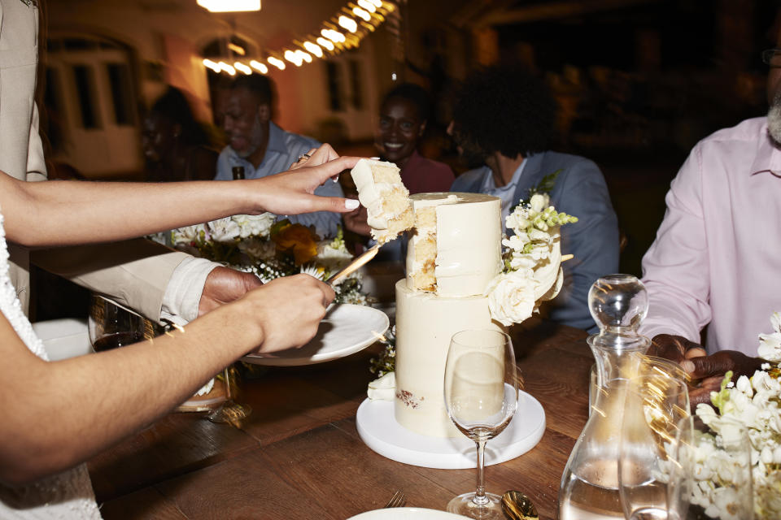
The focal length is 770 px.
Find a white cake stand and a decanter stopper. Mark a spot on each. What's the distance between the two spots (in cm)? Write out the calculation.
White cake stand: at (448, 448), depth ≈ 91.7 cm
Decanter stopper: at (618, 304), depth ≈ 81.7 cm
Difference in the image plane ≈ 24.8 cm
Depth difference = 91.7 - 81.7 = 10.0 cm
Straight-line distance = √(difference in the image plane² + depth difference²) = √(24.8² + 10.0²) = 26.7 cm
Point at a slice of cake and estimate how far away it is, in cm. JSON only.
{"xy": [383, 198], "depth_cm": 89.8}
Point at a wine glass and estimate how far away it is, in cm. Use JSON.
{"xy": [115, 325], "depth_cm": 99.2}
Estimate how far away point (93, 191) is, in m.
0.907
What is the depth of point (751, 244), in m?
1.341
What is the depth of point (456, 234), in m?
0.914
